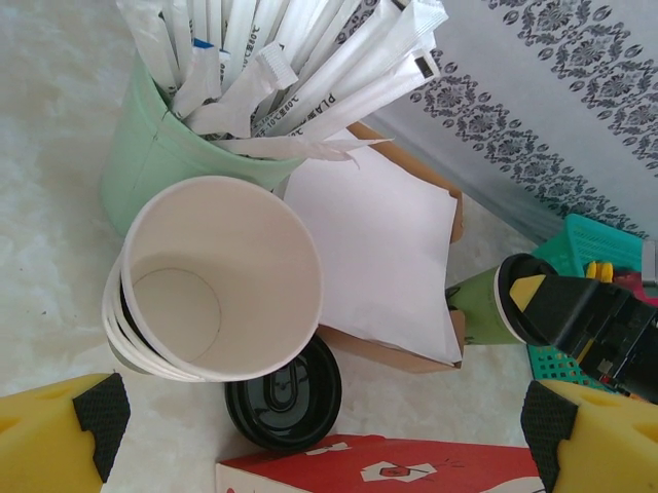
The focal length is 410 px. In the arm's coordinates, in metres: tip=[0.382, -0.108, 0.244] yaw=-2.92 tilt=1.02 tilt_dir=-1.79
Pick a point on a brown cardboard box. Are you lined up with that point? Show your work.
Brown cardboard box: at (396, 358)
Where the gripper would land, going straight down: (124, 417)
Offset right in the image ≈ 0.212 m
Offset up in the image ≈ 0.055 m
Image right, in the arm's axes = (cos(yaw), sin(yaw)) = (cos(-2.92), sin(-2.92)) = (-0.976, -0.220)
Image up, in the arm's axes = (-sin(yaw), cos(yaw)) = (0.220, -0.976)
Move = offset right × image right + offset up × image up = 0.212 × (-0.976, -0.220) + 0.055 × (0.220, -0.976) = (-0.195, -0.100) m
Target = tip + move = (0.382, -0.108) + (-0.195, -0.100) = (0.187, -0.208) m
Distance to move = √((-0.195)² + (-0.100)²) = 0.219 m
Lined up (within 0.02 m)? 0.219 ≥ 0.02, so no
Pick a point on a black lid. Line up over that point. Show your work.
Black lid: at (284, 410)
Where the gripper would land, going straight down: (124, 417)
Offset right in the image ≈ 0.106 m
Offset up in the image ≈ 0.008 m
Image right, in the arm's axes = (cos(yaw), sin(yaw)) = (cos(-2.92), sin(-2.92)) = (-0.976, -0.220)
Image up, in the arm's axes = (-sin(yaw), cos(yaw)) = (0.220, -0.976)
Move = offset right × image right + offset up × image up = 0.106 × (-0.976, -0.220) + 0.008 × (0.220, -0.976) = (-0.102, -0.031) m
Target = tip + move = (0.382, -0.108) + (-0.102, -0.031) = (0.280, -0.139) m
Distance to move = √((-0.102)² + (-0.031)²) = 0.107 m
Lined up already (within 0.02 m)? 0.107 ≥ 0.02, so no
